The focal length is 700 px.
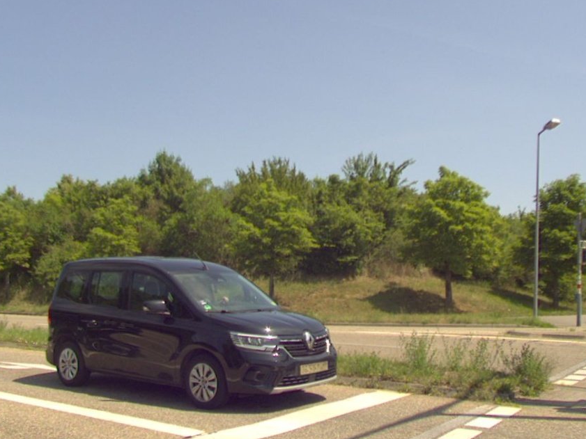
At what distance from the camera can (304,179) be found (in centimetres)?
4272

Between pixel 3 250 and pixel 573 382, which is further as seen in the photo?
pixel 3 250

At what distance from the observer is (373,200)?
142ft

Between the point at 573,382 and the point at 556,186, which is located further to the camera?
the point at 556,186

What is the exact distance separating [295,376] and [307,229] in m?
32.1

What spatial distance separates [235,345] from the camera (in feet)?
25.1

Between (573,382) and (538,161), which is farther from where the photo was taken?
(538,161)

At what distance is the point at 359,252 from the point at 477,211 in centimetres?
798

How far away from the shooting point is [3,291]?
45.2 metres

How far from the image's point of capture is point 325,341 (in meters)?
8.21

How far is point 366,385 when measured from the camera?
31.2 ft

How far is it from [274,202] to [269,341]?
26410 millimetres

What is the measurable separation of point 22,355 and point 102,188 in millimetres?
33089

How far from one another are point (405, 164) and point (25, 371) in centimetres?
3867

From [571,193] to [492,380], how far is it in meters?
35.1

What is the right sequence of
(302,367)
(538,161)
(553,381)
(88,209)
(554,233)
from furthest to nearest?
1. (88,209)
2. (554,233)
3. (538,161)
4. (553,381)
5. (302,367)

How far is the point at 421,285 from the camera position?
3985 cm

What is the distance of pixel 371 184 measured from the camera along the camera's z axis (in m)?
48.0

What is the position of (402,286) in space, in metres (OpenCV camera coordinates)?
(6.07, 3.69, 39.00)

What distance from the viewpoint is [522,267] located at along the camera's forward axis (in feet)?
144

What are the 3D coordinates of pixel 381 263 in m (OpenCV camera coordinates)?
(5.07, 2.47, 40.38)

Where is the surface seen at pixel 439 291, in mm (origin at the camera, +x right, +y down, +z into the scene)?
(8099, 3931, 38991)

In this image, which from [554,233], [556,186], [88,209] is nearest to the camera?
[554,233]
